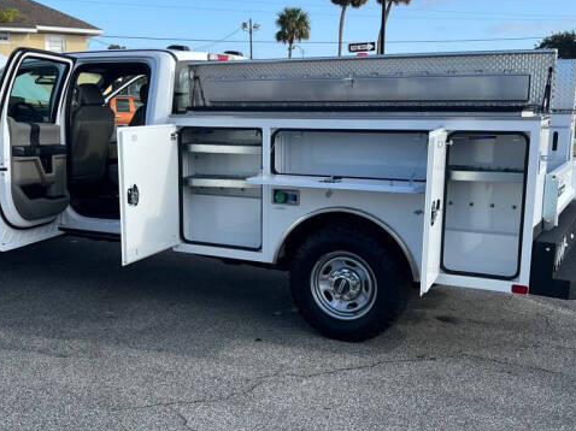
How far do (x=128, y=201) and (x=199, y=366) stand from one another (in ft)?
4.18

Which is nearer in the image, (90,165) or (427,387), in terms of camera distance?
(427,387)

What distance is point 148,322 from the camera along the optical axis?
18.6 feet

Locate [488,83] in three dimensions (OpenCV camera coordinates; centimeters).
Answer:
(128, -85, 496)

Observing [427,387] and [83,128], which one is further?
[83,128]

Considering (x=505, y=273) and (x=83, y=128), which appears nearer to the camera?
(x=505, y=273)

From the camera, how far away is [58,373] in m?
4.54

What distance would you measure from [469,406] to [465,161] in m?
1.53

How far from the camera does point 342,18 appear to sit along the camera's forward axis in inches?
1781

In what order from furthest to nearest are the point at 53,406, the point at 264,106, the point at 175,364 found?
the point at 264,106
the point at 175,364
the point at 53,406

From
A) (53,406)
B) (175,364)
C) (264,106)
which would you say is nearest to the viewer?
(53,406)

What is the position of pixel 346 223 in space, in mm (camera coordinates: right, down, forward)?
(398, 55, 5194)

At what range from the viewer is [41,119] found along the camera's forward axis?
21.4 feet

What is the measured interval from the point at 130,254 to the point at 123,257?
93 mm

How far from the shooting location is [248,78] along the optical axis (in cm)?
577

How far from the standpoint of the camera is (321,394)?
4375 millimetres

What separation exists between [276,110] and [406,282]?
63.3 inches

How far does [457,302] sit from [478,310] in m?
0.21

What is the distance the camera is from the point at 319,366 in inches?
190

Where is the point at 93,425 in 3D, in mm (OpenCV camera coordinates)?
(-1032, 1118, 3843)

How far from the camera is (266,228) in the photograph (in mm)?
5413

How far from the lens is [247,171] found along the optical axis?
18.3 feet

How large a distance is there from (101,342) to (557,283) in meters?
3.02
